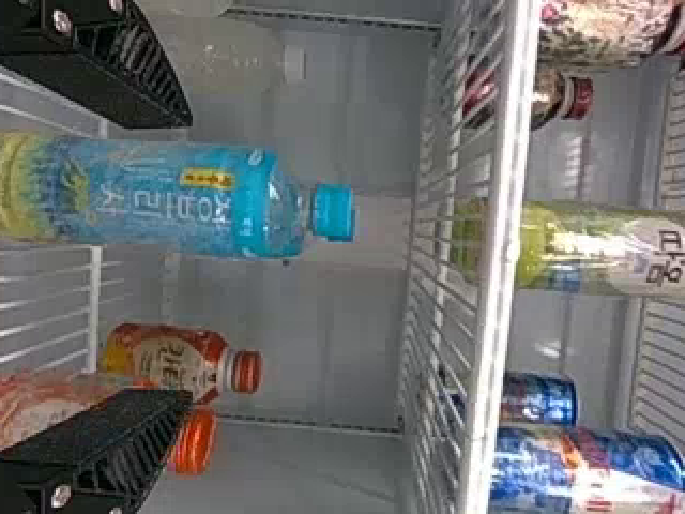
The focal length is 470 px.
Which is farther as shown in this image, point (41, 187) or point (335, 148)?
point (335, 148)

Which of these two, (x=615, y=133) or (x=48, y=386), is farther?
(x=615, y=133)

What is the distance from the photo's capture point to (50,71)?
0.139 m

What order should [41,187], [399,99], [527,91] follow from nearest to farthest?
[527,91] < [41,187] < [399,99]

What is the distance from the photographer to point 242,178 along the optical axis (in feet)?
0.828

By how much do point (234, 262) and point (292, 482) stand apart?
258 mm

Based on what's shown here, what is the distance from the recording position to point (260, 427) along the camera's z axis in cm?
54.0

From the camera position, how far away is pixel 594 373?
56.5 centimetres

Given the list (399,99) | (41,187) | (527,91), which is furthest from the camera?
(399,99)

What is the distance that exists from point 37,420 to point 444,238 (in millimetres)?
278

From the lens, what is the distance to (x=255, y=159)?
0.852 ft

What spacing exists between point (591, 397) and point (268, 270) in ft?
1.415

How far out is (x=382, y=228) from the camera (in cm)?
55.2

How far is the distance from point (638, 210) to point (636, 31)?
0.335ft

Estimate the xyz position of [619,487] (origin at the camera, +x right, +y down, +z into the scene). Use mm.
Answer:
(158, 131, 257)

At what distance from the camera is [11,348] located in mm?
299

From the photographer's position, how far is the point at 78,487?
0.130 meters

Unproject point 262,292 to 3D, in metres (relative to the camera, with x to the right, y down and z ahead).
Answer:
(-0.097, 0.043, 0.568)

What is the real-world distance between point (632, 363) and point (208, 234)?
0.529 meters

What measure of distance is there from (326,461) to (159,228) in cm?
31.7

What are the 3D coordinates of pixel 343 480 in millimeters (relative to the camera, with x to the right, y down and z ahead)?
(1, 209, 435)

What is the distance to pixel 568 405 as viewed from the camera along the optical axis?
39.4 centimetres
